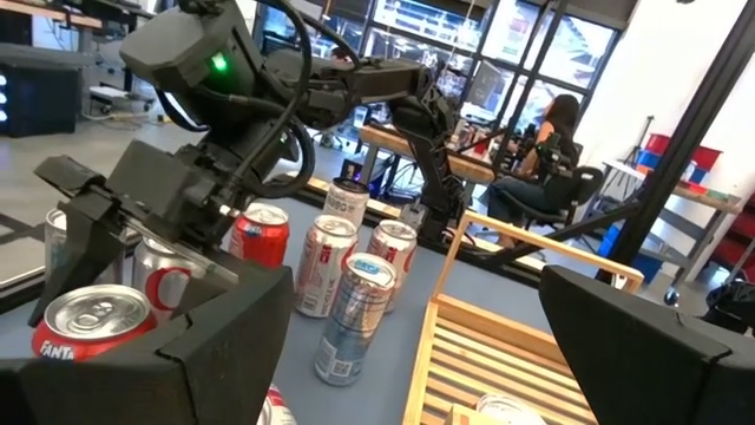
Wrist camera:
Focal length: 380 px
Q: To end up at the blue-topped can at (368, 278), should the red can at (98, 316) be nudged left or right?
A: right
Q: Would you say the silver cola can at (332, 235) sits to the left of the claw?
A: yes
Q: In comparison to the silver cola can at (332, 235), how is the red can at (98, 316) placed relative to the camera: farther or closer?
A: closer
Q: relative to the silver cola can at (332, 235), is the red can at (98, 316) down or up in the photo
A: down
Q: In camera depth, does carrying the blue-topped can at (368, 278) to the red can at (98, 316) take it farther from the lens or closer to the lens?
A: closer
